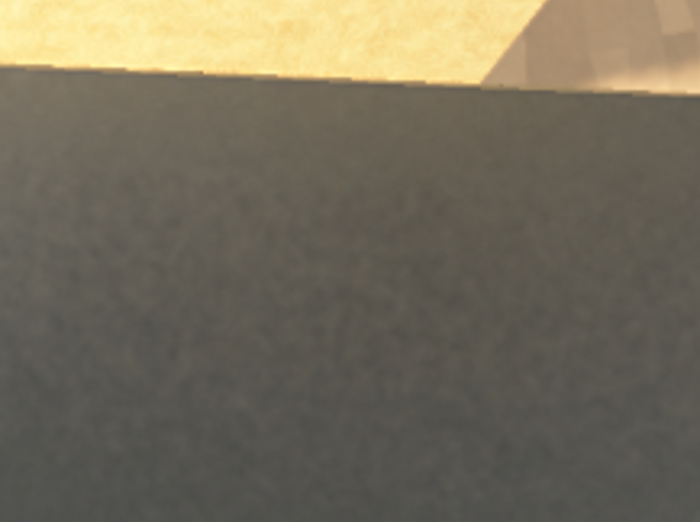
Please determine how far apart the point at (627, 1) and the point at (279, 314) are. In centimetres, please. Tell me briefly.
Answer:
Best guess: 107.0 cm.
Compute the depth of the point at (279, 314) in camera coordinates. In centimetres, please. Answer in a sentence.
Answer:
It's 22.7 cm away.
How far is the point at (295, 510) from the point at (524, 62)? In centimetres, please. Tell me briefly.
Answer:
~99.9 cm
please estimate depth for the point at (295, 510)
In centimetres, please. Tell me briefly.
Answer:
About 21.5 cm from the camera.
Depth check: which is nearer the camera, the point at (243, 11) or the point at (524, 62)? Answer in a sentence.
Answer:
The point at (243, 11) is the nearer one.
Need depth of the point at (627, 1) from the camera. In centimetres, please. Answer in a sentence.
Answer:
The camera is 122.4 cm from the point at (627, 1).
